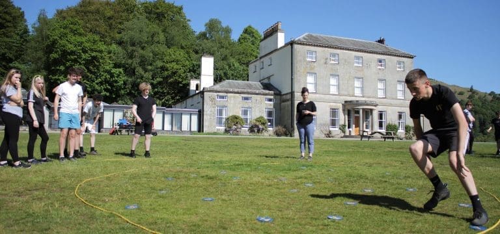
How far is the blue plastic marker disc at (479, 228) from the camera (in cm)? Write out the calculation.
Edge pixels: (469, 227), (486, 228)
Real span ≈ 20.3 cm
Span in the image = √((486 - 469)² + (228 - 227)²) = 17 px
Focal length ≈ 380 px
Depth = focal length × real span / span in the image = 380 × 20.3 / 17 = 453.8 cm
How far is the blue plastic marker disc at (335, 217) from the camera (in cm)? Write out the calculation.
Edge pixels: (326, 216), (343, 218)
Real span ≈ 20.1 cm
Span in the image = √((343 - 326)² + (218 - 216)²) = 17 px
Depth = focal length × real span / span in the image = 380 × 20.1 / 17 = 449.3 cm
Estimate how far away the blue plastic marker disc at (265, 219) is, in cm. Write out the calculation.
Edge pixels: (256, 219), (273, 219)
Real span ≈ 19.5 cm
Span in the image = 273 - 256 = 17 px
Depth = focal length × real span / span in the image = 380 × 19.5 / 17 = 435.9 cm
